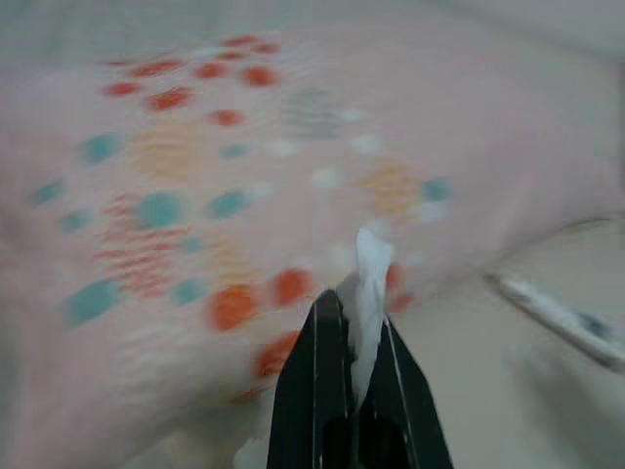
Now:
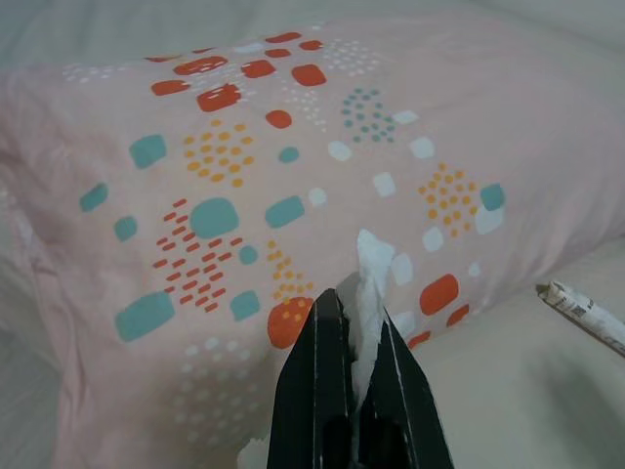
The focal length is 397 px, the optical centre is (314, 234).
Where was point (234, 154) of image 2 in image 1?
[181, 151]
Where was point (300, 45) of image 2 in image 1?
[253, 48]
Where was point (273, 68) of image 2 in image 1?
[225, 71]
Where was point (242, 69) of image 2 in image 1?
[195, 72]
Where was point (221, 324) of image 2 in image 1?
[163, 311]
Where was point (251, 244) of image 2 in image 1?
[195, 235]
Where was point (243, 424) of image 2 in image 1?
[188, 408]
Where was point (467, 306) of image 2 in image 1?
[410, 294]
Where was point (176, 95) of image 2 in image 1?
[128, 96]
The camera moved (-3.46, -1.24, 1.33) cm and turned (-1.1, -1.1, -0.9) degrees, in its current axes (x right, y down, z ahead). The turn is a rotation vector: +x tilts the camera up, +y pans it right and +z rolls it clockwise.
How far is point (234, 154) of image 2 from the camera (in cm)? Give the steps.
Match in image 1: (181, 151)
Lens distortion: small
With the camera's turn undone = (181, 151) rotated by (1.1, 1.1, 0.9) degrees = (190, 142)
Shift in x = 190 - 234 = -44 px
Pixels from centre = 190 - 314 = -124 px
Depth = (focal length × move right - pixels from centre × move ahead) / shift = (397 × (-3.46) - (-124) × 1.33) / (-44) = (-1373.62 - (-164.92)) / (-44) = -1208.7 / (-44) = 27.5 cm
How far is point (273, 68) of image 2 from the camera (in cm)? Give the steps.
Match in image 1: (225, 71)
Lens distortion: small
With the camera's turn undone = (225, 71) rotated by (1.1, 1.1, 0.9) degrees = (235, 61)
Shift in x = 235 - 273 = -38 px
Pixels from centre = 235 - 314 = -79 px
Depth = (focal length × move right - pixels from centre × move ahead) / shift = (397 × (-3.46) - (-79) × 1.33) / (-38) = (-1373.62 - (-105.07)) / (-38) = -1268.55 / (-38) = 33.4 cm
